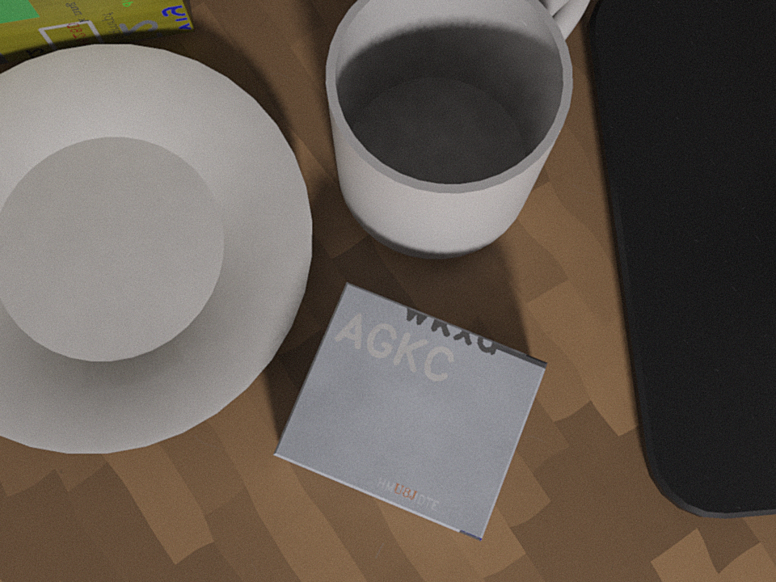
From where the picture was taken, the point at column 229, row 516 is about 356 millimeters away.
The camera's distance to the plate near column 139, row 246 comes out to 373 millimeters.
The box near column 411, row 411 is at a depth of 335 millimeters.
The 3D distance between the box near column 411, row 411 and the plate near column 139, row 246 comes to 127 millimeters.
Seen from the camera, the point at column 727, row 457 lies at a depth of 352 millimeters.
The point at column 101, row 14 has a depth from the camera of 370 millimeters.
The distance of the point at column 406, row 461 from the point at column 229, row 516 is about 75 millimeters.
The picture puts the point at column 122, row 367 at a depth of 362 millimeters.
